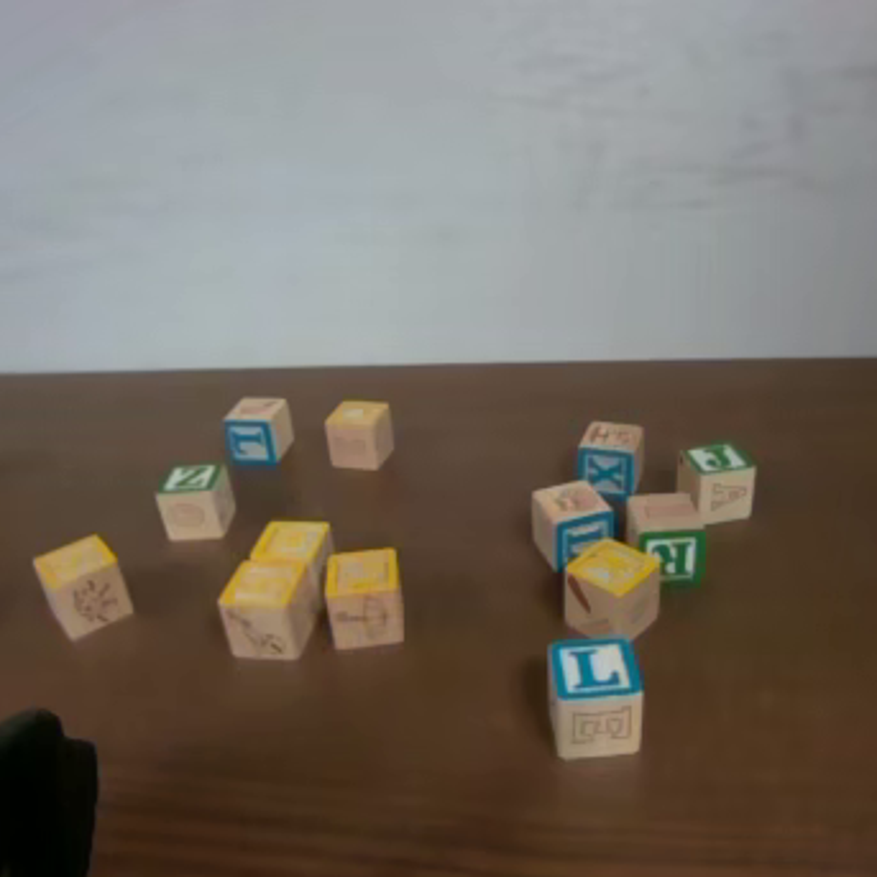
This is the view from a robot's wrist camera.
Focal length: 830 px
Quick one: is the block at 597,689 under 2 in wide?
yep

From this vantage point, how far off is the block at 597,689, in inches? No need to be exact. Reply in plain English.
The camera sees the block at 597,689 at a depth of 12 in.

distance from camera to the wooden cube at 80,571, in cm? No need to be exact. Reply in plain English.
The range from the camera to the wooden cube at 80,571 is 38 cm.

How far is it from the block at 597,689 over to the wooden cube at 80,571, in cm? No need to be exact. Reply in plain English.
Straight-line distance, the block at 597,689 to the wooden cube at 80,571: 24 cm.

